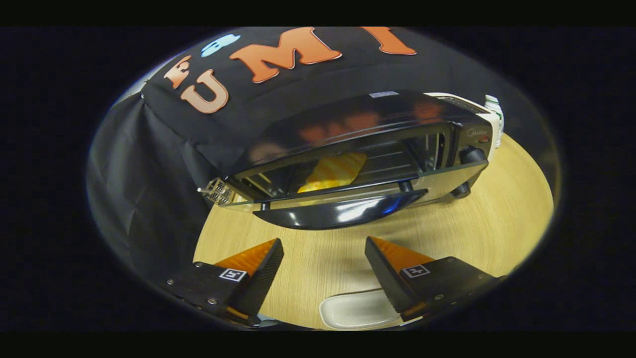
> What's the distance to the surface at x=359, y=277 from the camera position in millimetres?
The depth is 215 millimetres.
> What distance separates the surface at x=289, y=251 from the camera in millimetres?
I'd say 302 millimetres.
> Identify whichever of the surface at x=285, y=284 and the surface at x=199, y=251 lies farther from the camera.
The more distant is the surface at x=199, y=251.
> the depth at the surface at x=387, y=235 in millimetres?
It's roughly 248 millimetres from the lens.
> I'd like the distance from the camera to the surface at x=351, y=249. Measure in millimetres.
The depth is 257 millimetres.
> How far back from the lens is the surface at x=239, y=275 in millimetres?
Approximately 71 millimetres.
